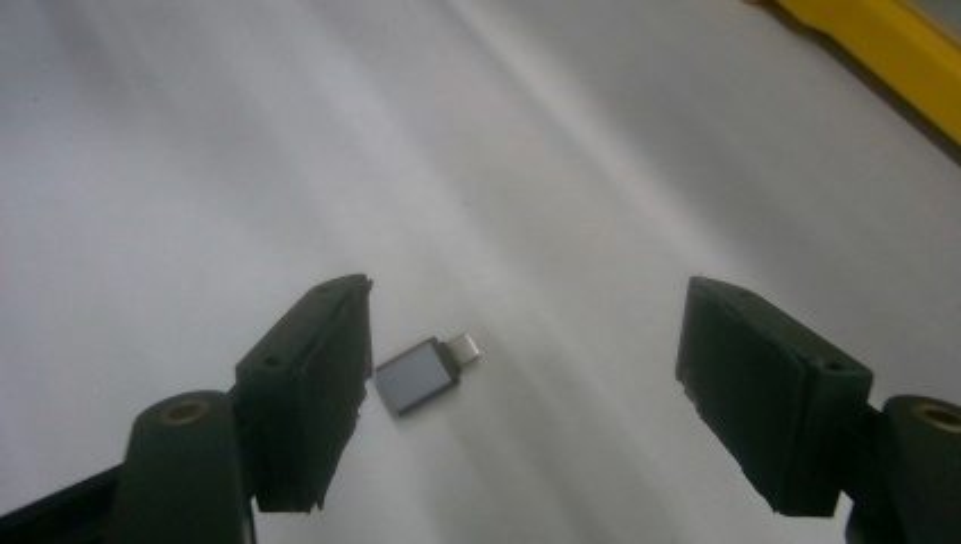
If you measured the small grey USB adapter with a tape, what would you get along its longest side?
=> 0.03 m
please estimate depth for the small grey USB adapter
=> 0.13 m
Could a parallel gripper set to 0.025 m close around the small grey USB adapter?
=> Yes
